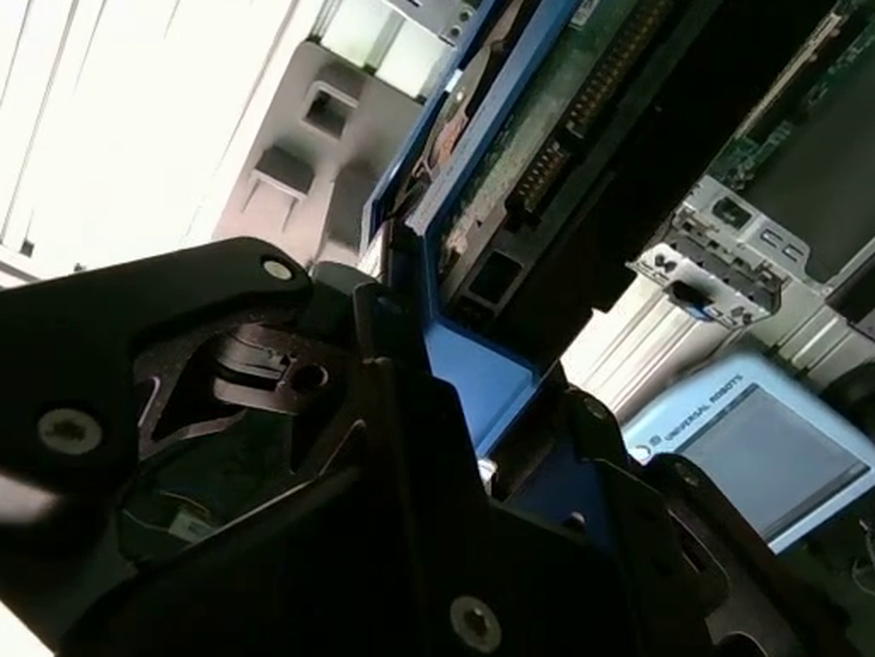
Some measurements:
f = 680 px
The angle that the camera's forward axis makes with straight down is 31 deg.
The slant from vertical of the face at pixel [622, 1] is 5 deg.
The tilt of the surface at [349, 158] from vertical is 89 deg.
